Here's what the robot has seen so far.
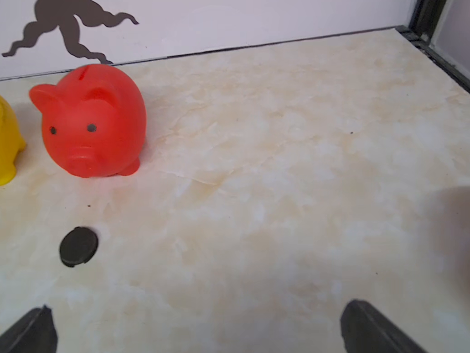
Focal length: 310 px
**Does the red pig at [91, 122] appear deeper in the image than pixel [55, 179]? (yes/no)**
no

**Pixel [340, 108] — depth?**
41.1 cm

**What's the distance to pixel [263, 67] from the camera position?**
48.6 cm

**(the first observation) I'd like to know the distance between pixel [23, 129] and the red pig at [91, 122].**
22.0 cm

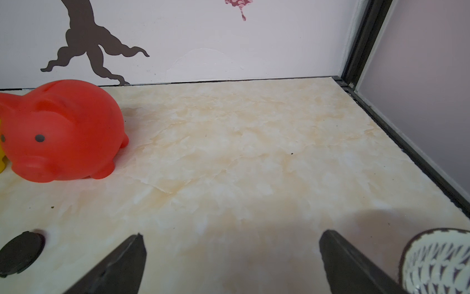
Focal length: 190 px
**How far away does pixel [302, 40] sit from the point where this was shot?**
43.7 cm

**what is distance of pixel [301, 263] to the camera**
18.0 cm

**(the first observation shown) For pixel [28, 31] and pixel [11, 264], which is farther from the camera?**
pixel [28, 31]

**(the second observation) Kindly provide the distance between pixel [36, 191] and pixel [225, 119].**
27.3 cm

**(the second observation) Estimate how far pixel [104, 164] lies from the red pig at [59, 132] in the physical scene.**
6.1 cm

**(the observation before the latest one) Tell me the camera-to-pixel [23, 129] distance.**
40.7 cm

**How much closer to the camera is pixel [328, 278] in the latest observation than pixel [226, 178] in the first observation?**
24.4 cm

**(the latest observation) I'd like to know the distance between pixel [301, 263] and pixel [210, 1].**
45.5 cm

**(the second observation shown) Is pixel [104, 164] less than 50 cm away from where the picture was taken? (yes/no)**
yes

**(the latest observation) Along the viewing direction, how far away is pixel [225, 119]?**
34.0 cm

